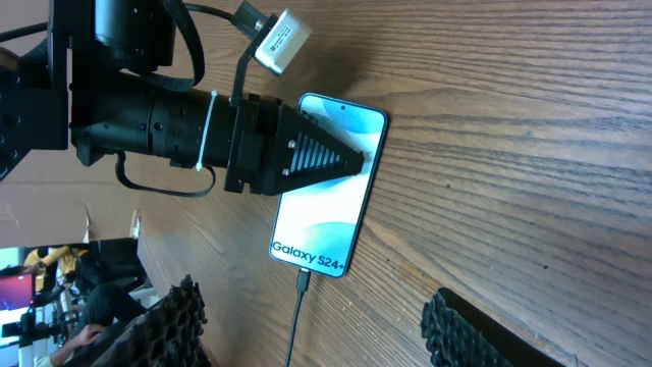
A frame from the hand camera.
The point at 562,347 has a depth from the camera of 7.4 inches.
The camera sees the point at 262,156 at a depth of 9.3 inches.
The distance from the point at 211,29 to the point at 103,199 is 20.0 inches.
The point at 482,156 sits 8.7 inches from the camera.
